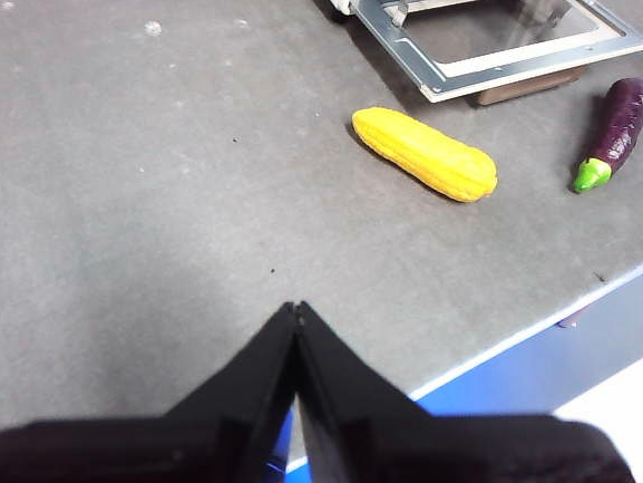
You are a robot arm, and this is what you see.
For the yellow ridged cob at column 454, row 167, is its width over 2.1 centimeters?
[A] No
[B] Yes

[B]

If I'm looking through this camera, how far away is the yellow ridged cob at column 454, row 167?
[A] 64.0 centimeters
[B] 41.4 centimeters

[B]

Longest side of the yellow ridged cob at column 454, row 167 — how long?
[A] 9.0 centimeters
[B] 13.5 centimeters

[B]

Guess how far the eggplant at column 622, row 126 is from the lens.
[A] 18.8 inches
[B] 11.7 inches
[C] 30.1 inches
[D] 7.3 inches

[A]

